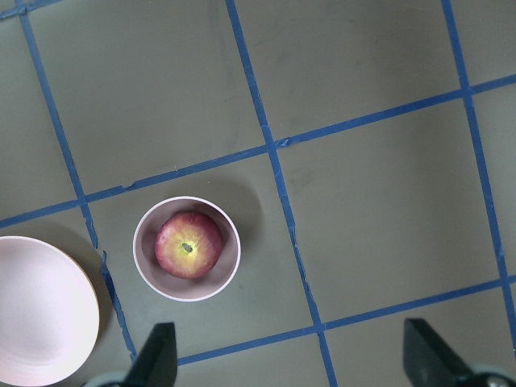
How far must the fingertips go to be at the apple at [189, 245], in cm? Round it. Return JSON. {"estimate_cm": 26}
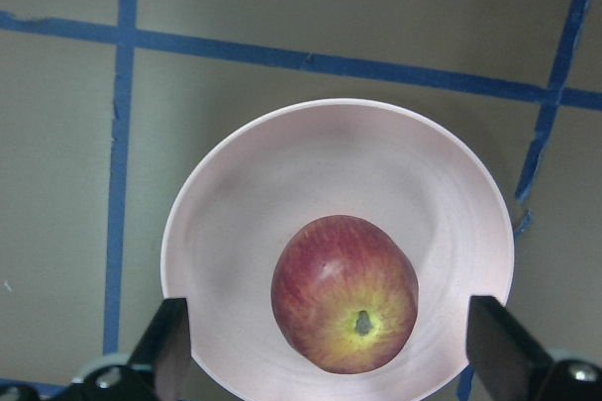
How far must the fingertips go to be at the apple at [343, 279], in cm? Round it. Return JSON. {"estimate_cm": 5}
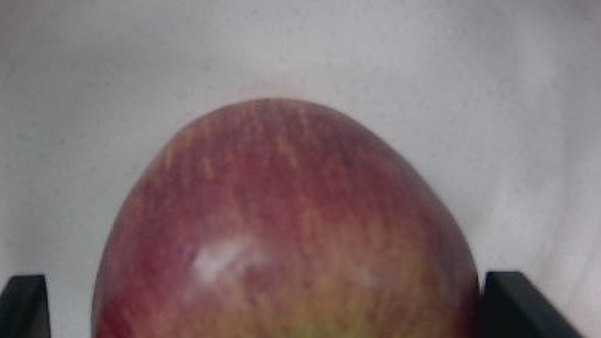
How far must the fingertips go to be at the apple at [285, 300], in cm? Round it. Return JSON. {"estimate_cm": 5}
